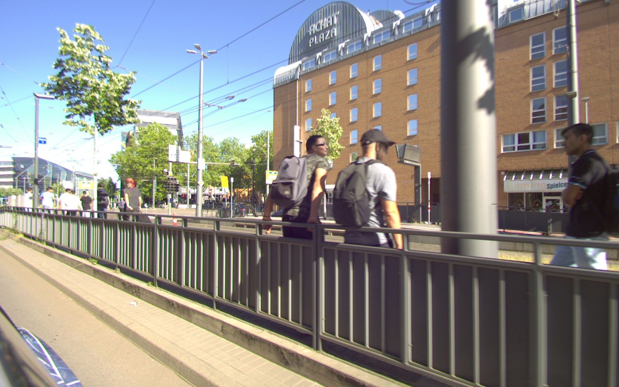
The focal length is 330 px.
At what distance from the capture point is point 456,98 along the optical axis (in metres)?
2.09

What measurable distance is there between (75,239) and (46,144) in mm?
6067

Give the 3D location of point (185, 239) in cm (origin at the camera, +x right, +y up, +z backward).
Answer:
(-475, -170, -1230)

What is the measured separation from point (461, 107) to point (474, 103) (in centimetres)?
8

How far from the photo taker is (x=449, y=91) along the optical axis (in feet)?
7.27

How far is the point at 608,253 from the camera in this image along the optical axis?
2.28 metres

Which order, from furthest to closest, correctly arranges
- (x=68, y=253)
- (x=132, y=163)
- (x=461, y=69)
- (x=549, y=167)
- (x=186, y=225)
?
(x=132, y=163) > (x=549, y=167) > (x=186, y=225) > (x=68, y=253) > (x=461, y=69)

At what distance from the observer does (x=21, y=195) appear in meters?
11.7

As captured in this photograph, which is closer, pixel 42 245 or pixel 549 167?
pixel 42 245

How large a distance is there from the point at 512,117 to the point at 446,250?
25.6 metres

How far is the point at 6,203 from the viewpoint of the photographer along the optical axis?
13385 mm

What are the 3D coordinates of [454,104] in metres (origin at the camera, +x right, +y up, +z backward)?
(0.94, 0.56, -2.13)

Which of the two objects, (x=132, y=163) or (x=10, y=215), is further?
(x=132, y=163)

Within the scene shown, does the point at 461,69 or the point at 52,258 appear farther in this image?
the point at 52,258

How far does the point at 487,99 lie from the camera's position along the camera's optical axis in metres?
2.00

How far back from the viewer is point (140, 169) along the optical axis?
244 feet

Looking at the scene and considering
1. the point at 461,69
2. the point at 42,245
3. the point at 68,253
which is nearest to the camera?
the point at 461,69

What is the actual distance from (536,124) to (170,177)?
73.0 m

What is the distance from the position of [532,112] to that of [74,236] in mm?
33770

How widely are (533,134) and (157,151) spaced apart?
244ft

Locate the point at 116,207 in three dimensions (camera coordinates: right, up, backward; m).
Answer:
(-13.66, -0.96, -22.82)

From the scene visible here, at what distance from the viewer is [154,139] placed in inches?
2965

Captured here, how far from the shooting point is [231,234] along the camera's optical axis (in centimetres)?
1509
